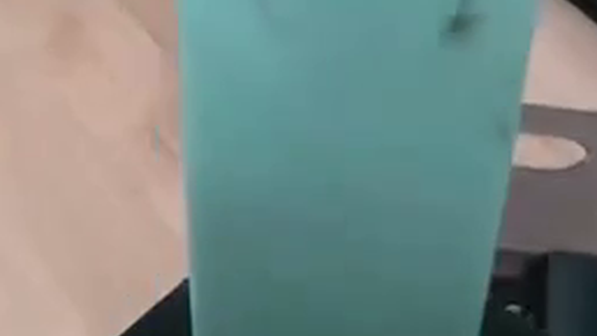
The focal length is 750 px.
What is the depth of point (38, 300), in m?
0.269
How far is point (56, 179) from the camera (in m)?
0.291
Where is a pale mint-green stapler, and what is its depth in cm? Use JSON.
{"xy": [355, 103], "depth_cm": 5.4}
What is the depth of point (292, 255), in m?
0.061
